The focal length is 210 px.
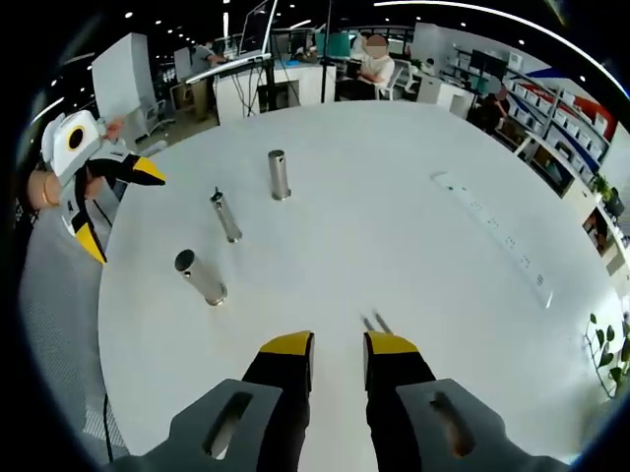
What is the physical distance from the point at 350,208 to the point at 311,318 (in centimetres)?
14.2

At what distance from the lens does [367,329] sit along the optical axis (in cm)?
16.7

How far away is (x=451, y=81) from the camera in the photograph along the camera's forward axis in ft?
8.35

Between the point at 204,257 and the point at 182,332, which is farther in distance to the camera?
the point at 204,257

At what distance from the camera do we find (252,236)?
8.87 inches

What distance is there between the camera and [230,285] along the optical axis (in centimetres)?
18.7

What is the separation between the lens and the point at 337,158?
331 mm

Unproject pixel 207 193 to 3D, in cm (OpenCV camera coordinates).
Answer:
(-18.2, -7.0, 27.2)

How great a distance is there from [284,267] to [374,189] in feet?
0.55

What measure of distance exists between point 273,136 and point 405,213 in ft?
1.02

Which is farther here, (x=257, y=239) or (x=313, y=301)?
(x=257, y=239)

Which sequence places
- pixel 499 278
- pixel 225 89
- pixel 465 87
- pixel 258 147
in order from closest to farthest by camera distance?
pixel 499 278, pixel 258 147, pixel 225 89, pixel 465 87

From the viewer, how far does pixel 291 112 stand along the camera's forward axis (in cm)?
48.6

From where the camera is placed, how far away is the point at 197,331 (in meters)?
0.15

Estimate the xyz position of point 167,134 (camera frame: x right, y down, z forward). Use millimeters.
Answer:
(-2573, -1698, 2281)

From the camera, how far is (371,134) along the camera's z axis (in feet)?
1.33

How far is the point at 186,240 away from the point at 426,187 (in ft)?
1.15

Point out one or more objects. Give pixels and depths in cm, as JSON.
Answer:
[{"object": "loose cotter pin", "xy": [374, 323], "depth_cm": 17.1}]
